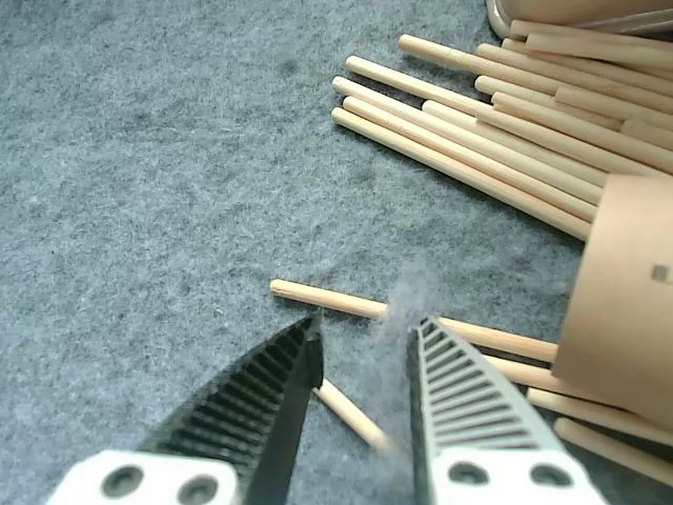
Q: Which one is less deep in the scene, the stray chopstick seen at (x=347, y=305) or the surface at (x=107, y=202)?
A: The nearer one is the stray chopstick seen at (x=347, y=305).
Q: In terms of depth, which comes first from the camera: the surface at (x=635, y=204) or the surface at (x=533, y=60)?
A: The surface at (x=635, y=204) is closest.
Q: Could you estimate how far the surface at (x=536, y=482) is from the camera (centimetres)?
A: Somewhere near 7.4 centimetres.
